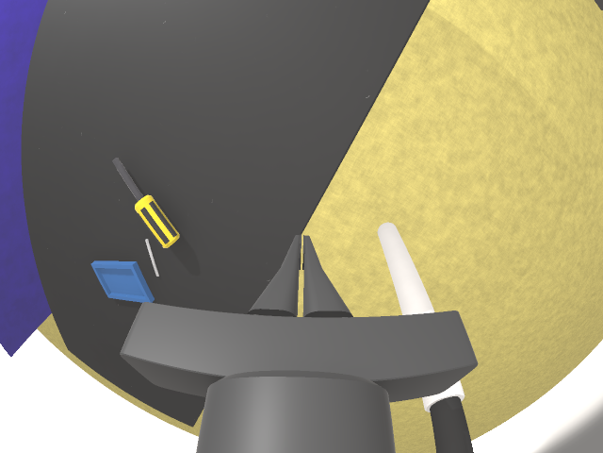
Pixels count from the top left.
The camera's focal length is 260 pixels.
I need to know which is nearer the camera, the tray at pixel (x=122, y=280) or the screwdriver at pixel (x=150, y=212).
the screwdriver
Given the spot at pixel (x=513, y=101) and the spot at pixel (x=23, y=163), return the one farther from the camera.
the spot at pixel (x=513, y=101)
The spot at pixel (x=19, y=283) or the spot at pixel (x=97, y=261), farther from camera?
the spot at pixel (x=19, y=283)
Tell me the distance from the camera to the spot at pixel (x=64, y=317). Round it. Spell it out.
forty-seven centimetres
